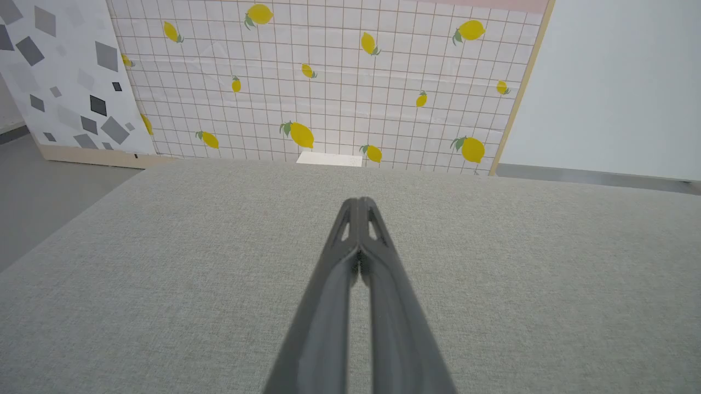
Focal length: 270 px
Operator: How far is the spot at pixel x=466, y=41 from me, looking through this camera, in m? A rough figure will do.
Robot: about 0.74 m
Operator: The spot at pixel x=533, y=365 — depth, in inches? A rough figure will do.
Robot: about 7 in
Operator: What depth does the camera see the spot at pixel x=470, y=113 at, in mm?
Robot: about 844 mm
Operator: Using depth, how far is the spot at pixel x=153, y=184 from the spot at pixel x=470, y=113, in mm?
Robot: about 843 mm
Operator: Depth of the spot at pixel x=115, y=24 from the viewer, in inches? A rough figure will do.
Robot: about 31 in
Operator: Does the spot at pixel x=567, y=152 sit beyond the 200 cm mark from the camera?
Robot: no
